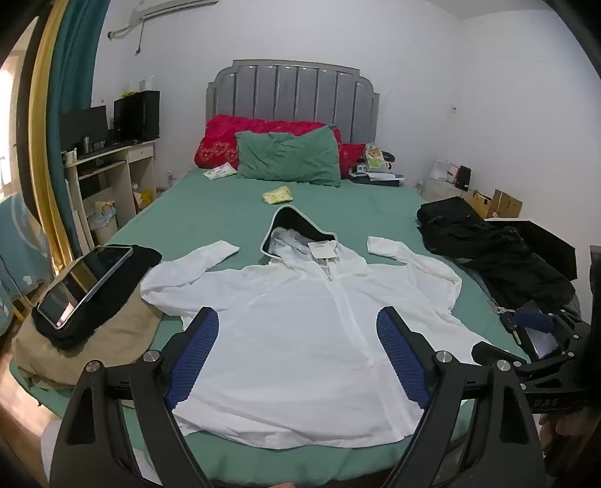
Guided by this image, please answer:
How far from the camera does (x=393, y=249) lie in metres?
0.637

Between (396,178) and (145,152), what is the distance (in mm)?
1900

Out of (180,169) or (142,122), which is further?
(180,169)

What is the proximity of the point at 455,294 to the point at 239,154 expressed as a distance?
1.372 meters

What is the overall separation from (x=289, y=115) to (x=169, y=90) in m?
1.124

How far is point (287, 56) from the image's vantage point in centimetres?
145.5

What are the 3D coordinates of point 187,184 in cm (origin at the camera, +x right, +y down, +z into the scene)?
(-60.7, -33.5, 115.6)

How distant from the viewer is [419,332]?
38.3cm

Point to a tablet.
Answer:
[83,282]

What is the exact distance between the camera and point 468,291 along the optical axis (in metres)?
0.496

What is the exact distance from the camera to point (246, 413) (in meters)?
0.234

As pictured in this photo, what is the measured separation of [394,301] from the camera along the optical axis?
1.509ft

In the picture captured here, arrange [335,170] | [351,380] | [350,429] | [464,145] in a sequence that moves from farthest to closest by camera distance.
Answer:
1. [464,145]
2. [335,170]
3. [351,380]
4. [350,429]

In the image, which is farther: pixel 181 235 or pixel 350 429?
pixel 181 235

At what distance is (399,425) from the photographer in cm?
22.2

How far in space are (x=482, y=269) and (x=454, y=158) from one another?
216.3 cm

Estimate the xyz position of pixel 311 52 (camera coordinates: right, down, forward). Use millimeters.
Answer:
(124, -1624, 1445)

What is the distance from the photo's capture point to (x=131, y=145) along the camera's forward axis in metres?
1.275
